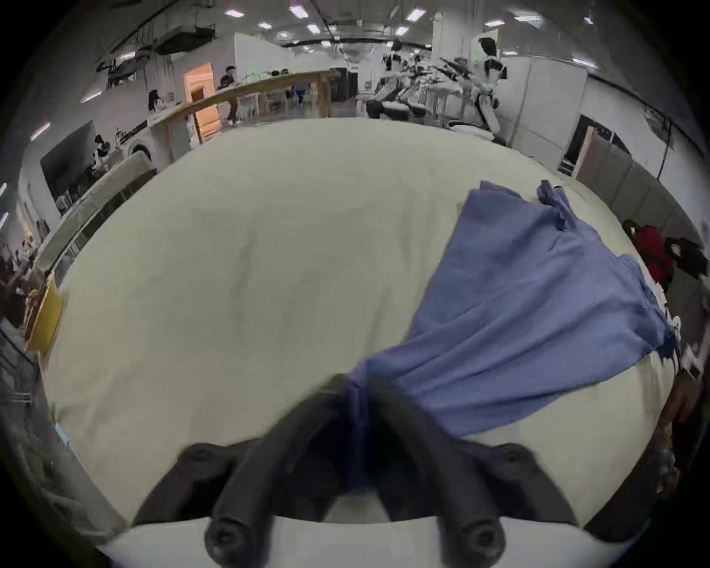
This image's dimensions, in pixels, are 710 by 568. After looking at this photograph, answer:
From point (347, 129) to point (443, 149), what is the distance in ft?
1.014

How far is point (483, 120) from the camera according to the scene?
1.660m

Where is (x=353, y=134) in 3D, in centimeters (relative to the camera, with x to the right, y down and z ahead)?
(-0.6, -42.5, 49.8)

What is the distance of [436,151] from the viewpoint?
425 mm

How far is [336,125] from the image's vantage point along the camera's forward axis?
599mm

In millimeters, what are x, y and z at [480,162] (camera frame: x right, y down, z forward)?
(315, -307, 412)

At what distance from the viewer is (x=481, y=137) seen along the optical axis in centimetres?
166.3

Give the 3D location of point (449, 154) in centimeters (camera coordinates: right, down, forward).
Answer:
(23.2, -32.2, 42.2)

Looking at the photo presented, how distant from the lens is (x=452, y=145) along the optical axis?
1.640 ft

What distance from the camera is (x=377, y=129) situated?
56.2 cm

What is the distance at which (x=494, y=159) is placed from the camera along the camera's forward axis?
0.467m

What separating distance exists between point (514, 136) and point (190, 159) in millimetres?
3812

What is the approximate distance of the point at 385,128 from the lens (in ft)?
1.916

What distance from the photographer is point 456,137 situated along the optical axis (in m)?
0.620
